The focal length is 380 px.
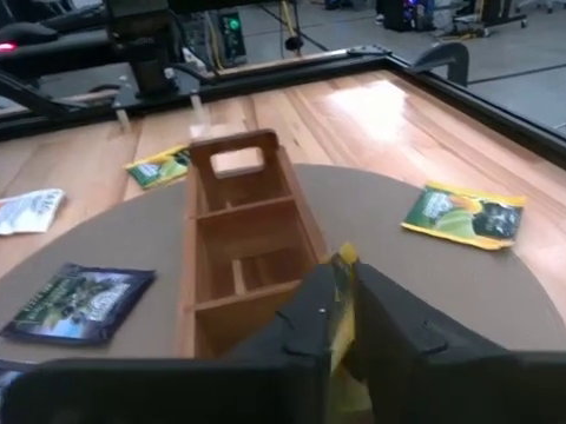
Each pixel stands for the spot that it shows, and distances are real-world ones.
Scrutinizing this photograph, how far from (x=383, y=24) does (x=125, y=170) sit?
478.7 centimetres

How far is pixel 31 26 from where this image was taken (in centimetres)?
85.9

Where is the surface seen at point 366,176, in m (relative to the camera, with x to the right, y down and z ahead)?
(0.078, -0.033, 0.351)

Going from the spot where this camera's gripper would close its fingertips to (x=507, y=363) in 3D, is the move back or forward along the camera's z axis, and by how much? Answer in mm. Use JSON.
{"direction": "back", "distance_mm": 68}

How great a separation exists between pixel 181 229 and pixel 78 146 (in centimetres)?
27.7

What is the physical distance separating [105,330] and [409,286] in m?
0.188

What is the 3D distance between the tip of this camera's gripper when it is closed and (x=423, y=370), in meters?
0.048

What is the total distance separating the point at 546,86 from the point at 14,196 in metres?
3.174

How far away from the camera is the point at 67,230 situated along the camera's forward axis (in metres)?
0.347

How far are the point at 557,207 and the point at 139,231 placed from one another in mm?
332

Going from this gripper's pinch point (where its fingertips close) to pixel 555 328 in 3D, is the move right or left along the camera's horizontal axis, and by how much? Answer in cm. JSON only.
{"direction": "right", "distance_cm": 12.9}

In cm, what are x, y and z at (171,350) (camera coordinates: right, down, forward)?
(-6.3, 7.9, 22.3)

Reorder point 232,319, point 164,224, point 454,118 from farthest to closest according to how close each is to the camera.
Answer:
1. point 454,118
2. point 164,224
3. point 232,319

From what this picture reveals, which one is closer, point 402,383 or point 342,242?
point 402,383

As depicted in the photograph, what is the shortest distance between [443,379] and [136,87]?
2.110 ft

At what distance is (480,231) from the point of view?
0.853ft

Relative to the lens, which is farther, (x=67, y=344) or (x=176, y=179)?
(x=176, y=179)

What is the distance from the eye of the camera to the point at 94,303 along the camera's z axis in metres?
0.256

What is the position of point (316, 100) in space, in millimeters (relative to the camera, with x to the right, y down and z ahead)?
(48, -157, 536)

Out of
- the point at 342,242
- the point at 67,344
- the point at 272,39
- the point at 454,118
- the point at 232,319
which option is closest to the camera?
the point at 232,319

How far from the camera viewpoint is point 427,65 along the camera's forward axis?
524mm

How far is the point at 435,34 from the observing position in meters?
3.965

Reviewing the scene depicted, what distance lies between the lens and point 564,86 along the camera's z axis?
99.57 inches

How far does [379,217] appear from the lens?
0.979ft

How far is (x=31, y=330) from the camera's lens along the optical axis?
0.813 feet

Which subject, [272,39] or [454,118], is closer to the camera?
[454,118]

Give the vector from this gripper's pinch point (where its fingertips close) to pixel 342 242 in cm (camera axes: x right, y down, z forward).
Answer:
(2.6, 0.3, 17.1)
